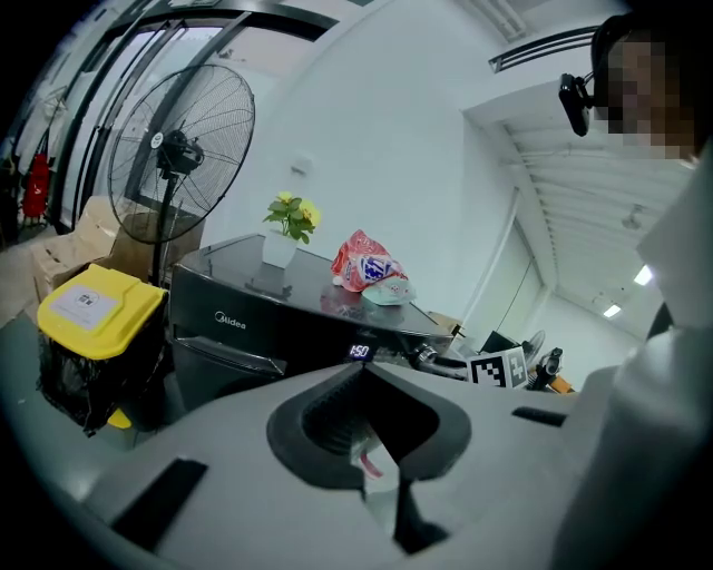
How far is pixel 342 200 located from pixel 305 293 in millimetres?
796

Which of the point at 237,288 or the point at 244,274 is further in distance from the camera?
the point at 244,274

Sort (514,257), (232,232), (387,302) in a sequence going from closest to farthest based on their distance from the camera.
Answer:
1. (387,302)
2. (232,232)
3. (514,257)

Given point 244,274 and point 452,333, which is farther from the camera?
point 452,333

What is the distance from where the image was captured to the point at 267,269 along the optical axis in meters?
0.296

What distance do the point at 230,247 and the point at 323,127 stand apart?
0.889 metres

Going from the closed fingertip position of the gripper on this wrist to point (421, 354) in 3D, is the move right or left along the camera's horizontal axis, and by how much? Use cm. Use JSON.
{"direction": "right", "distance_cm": 12.7}

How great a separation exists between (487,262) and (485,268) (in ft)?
0.256

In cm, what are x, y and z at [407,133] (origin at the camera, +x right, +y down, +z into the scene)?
(31.0, -97.6, 86.1)

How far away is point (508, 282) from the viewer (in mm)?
2213

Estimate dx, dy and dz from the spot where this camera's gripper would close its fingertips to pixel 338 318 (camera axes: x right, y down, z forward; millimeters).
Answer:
(-40, 2, 136)

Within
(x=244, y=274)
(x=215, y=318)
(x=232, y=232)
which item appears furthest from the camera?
(x=232, y=232)

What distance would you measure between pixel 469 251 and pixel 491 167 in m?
0.883

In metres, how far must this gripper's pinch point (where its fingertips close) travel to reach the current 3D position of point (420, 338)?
0.259

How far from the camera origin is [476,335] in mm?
2313

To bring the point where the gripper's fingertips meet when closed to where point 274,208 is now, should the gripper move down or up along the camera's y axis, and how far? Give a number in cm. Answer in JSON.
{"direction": "up", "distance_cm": 19.1}

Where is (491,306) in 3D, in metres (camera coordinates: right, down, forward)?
(2.052, 0.384, 2.206)

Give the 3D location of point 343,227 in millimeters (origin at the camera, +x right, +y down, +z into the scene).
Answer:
(-94, -322, 961)

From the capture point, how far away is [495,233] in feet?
4.889

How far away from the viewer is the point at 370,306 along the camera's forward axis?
36.3 centimetres

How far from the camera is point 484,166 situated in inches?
45.09

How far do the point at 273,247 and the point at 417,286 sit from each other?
3.856ft

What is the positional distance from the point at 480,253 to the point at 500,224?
0.482 metres

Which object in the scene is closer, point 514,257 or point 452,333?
point 452,333

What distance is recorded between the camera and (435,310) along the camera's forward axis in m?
1.482

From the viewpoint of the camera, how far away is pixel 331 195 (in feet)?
2.875

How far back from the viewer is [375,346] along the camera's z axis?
28.5 centimetres
